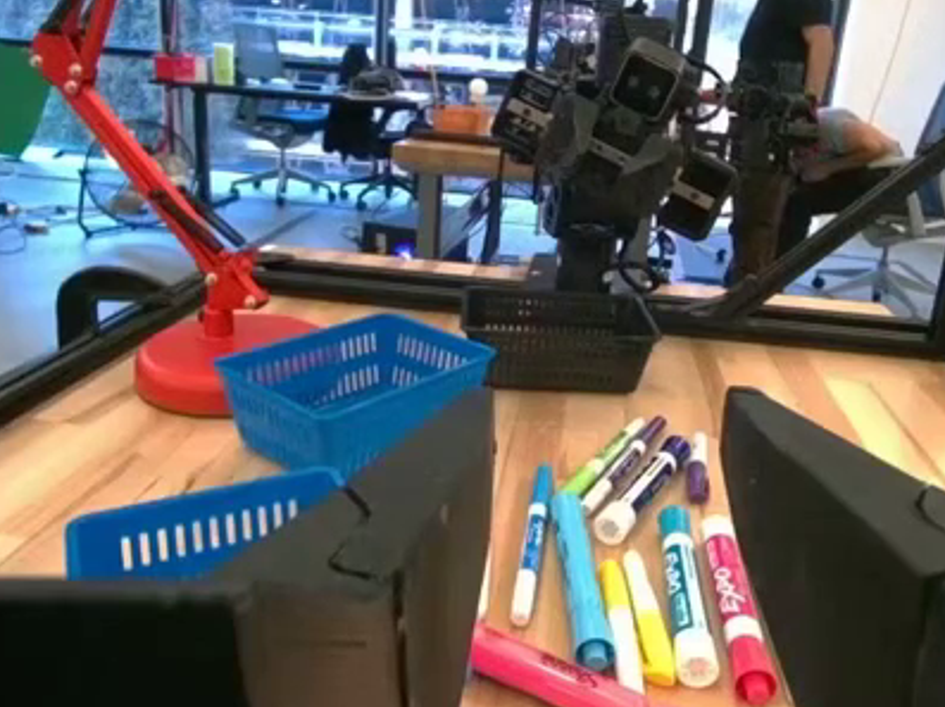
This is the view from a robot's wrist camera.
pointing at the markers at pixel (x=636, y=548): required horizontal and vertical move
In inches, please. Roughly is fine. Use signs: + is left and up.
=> [-2, -9]
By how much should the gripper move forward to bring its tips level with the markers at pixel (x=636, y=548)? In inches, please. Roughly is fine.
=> 10
